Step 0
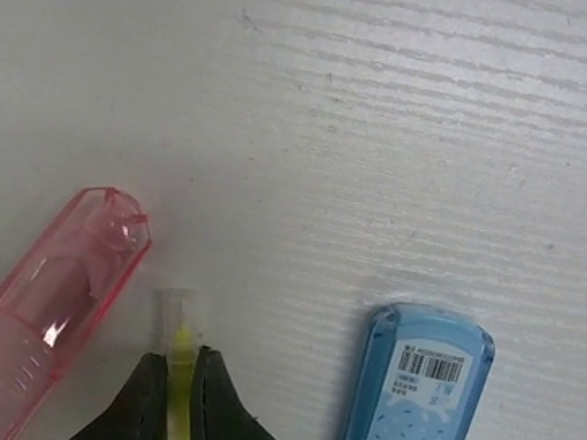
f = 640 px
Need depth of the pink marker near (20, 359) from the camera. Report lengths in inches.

Close to 5.4 inches.

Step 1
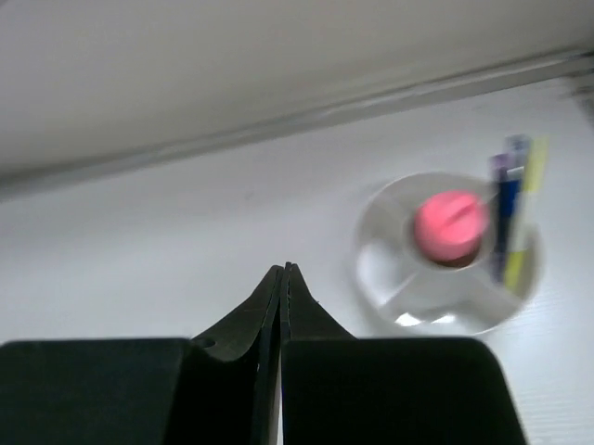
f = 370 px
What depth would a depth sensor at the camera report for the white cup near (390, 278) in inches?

About 15.5 inches from the camera.

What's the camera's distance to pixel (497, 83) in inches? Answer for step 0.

Roughly 5.8 inches from the viewpoint.

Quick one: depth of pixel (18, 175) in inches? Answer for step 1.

I'd say 23.5 inches.

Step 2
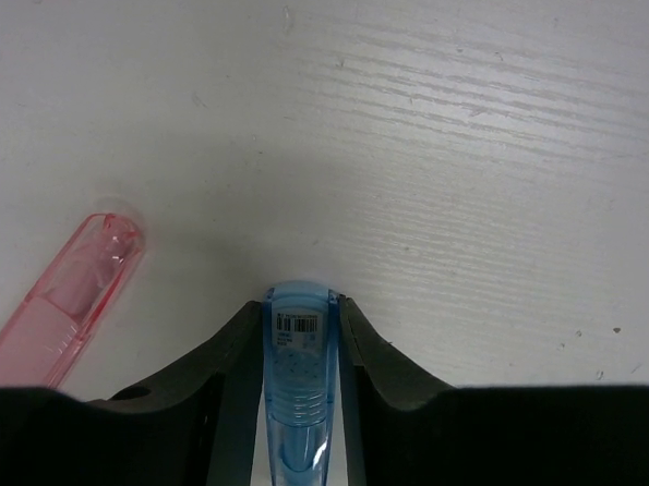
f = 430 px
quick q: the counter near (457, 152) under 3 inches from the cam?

no

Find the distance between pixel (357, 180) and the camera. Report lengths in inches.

5.6 inches or so.

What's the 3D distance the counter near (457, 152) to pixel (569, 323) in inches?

Approximately 2.9 inches.

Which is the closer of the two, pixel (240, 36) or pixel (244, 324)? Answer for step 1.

It's pixel (244, 324).

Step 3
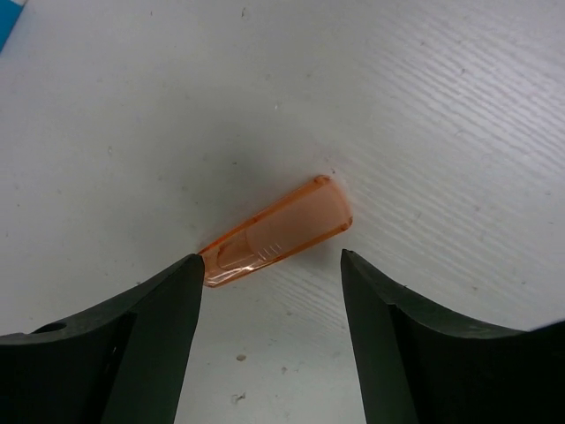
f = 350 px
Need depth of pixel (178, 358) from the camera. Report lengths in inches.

Estimated at 4.5 inches.

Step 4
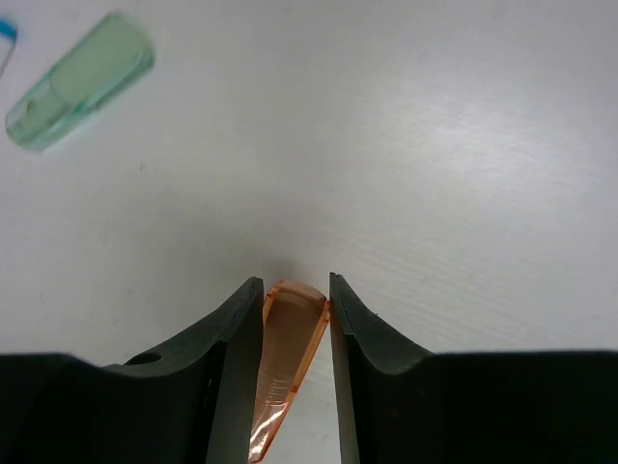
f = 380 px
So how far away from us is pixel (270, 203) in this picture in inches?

It's 7.5 inches away.

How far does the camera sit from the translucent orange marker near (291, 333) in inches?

It's 6.0 inches away.

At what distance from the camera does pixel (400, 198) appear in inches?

That's 7.2 inches.

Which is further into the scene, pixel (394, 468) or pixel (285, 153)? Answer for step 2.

Probably pixel (285, 153).

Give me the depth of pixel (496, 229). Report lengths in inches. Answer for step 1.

Depth: 11.9 inches.

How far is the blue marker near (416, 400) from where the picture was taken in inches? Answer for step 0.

Somewhere near 5.6 inches.

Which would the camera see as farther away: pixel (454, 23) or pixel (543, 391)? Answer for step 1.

Pixel (454, 23) lies farther out.

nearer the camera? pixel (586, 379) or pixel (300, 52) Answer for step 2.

Pixel (300, 52).

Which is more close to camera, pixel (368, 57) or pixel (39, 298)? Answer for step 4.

It looks like pixel (368, 57) is nearer.

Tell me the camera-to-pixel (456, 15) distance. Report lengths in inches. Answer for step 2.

The depth is 5.2 inches.

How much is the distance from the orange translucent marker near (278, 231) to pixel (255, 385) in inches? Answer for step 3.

roughly 3.8 inches

